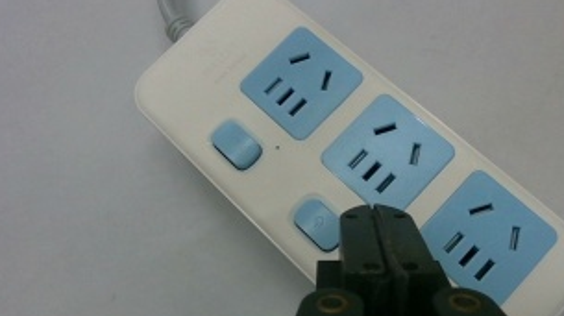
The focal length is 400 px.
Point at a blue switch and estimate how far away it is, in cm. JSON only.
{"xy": [235, 143], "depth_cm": 14.2}
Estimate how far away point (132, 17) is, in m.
0.193
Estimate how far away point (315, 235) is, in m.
0.133
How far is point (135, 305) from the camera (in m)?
0.165
